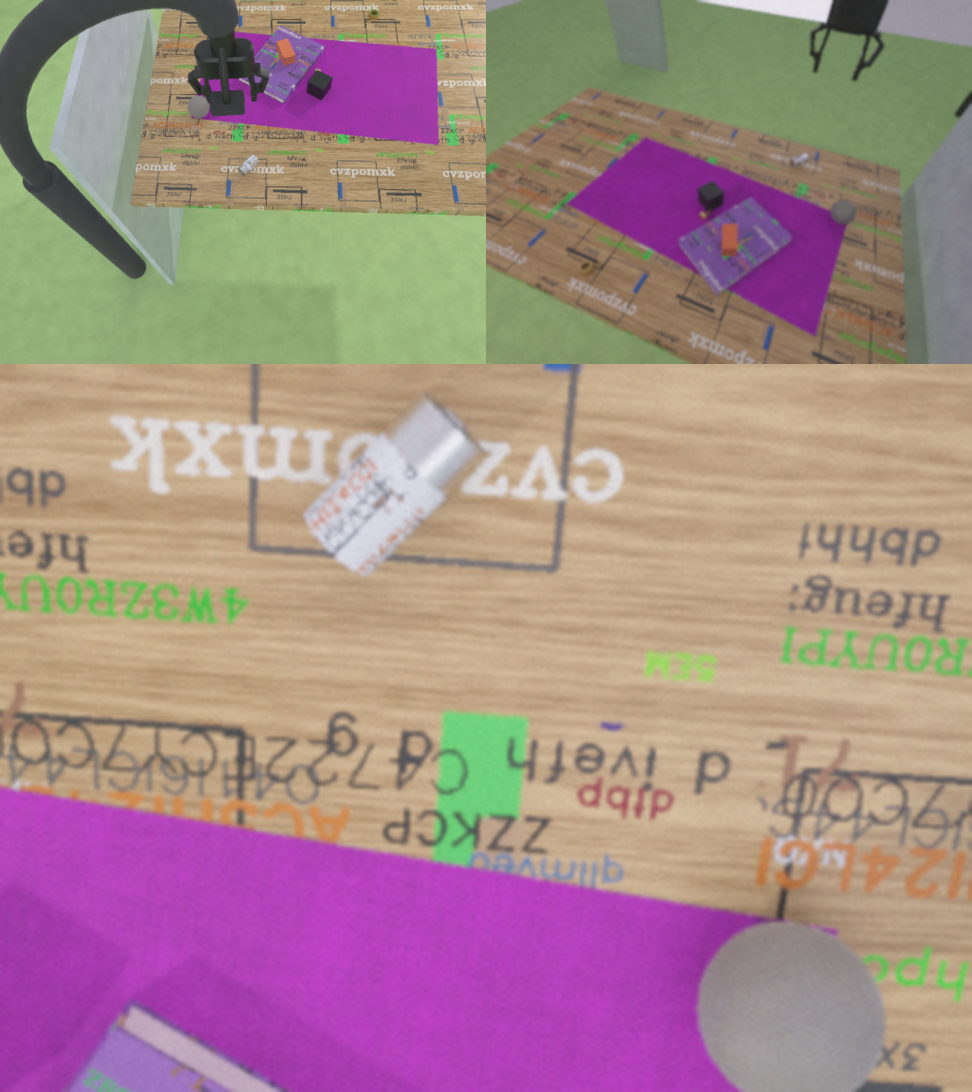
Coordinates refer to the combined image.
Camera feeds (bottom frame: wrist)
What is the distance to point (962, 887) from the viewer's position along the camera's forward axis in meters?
0.387

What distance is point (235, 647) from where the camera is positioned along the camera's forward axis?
0.353 m

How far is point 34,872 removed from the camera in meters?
0.380

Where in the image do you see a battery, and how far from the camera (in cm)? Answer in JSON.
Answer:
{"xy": [393, 483], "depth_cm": 31.0}

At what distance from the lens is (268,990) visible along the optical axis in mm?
398

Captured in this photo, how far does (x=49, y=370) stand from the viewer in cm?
32.2

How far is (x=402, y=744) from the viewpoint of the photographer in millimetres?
366

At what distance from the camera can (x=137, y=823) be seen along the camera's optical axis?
37.4 centimetres

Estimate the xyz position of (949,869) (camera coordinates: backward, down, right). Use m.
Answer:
(-0.384, 0.046, 0.152)

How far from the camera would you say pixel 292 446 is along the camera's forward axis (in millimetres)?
331

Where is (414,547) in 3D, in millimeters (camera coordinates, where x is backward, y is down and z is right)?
(-342, -56, -22)

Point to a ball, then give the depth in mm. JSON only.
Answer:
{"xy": [791, 1015], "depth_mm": 343}
